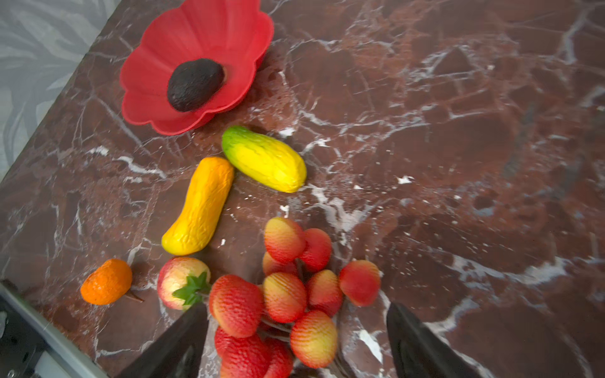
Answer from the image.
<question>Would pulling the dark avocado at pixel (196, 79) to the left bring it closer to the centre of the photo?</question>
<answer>no</answer>
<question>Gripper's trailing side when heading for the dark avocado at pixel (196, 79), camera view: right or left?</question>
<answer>right</answer>
